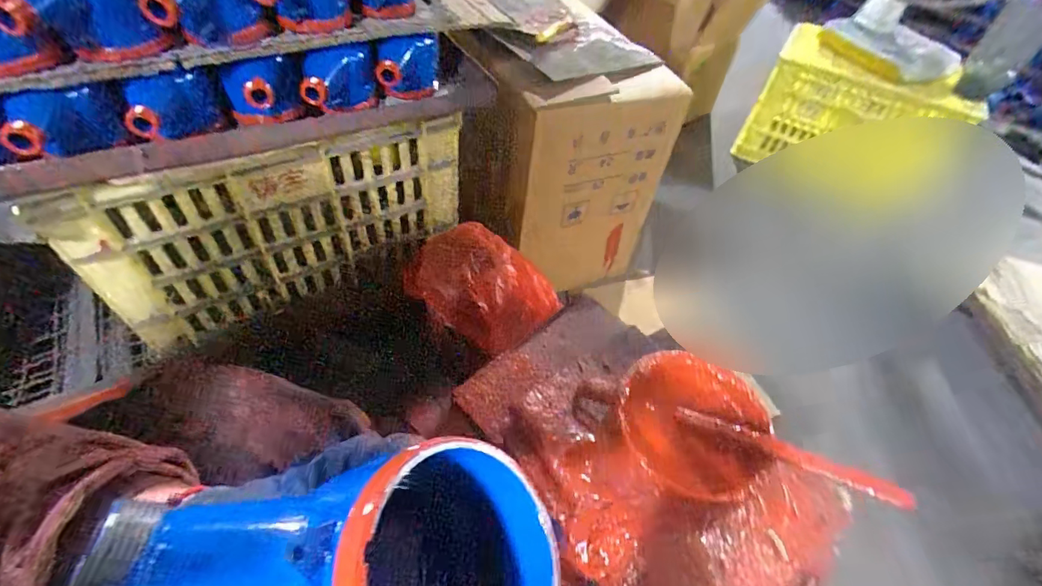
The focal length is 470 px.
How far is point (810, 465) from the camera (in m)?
0.390
